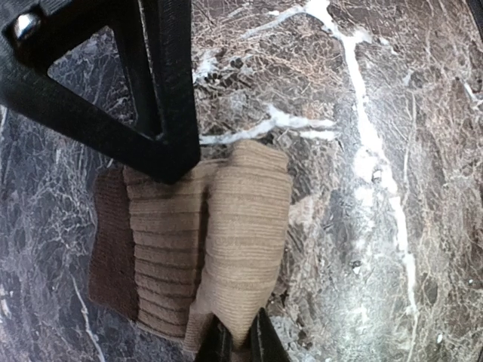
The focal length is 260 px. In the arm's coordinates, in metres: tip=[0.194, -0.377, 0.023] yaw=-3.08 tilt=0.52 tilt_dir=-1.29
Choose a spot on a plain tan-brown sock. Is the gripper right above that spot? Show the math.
Plain tan-brown sock: at (250, 188)
Going straight down, the gripper lands at: (240, 317)
Error right in the picture ≈ 0.006 m
Error up in the picture ≈ 0.049 m
Picture right, in the arm's axes = (cos(yaw), sin(yaw)) = (cos(-3.08), sin(-3.08)) = (-0.998, -0.062)
Picture up, in the arm's axes = (-sin(yaw), cos(yaw)) = (0.062, -0.998)
Move = error right * picture right + error up * picture up = 0.006 * (-0.998, -0.062) + 0.049 * (0.062, -0.998) = (-0.003, -0.049) m
New position = tip + move = (0.194, -0.377) + (-0.003, -0.049) = (0.191, -0.426) m
Distance to move = sqrt((-0.003)^2 + (-0.049)^2) = 0.049 m
Lined up (within 0.02 m)? 0.049 >= 0.02, so no
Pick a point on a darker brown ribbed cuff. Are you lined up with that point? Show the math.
Darker brown ribbed cuff: at (111, 268)
Going straight down, the gripper lands at: (240, 317)
Error right in the picture ≈ -0.063 m
Error up in the picture ≈ 0.014 m
Picture right, in the arm's axes = (cos(yaw), sin(yaw)) = (cos(-3.08), sin(-3.08)) = (-0.998, -0.062)
Picture up, in the arm's axes = (-sin(yaw), cos(yaw)) = (0.062, -0.998)
Move = error right * picture right + error up * picture up = -0.063 * (-0.998, -0.062) + 0.014 * (0.062, -0.998) = (0.064, -0.010) m
New position = tip + move = (0.194, -0.377) + (0.064, -0.010) = (0.258, -0.387) m
Distance to move = sqrt(0.064^2 + (-0.010)^2) = 0.065 m
Lined up (within 0.02 m)? 0.065 >= 0.02, so no
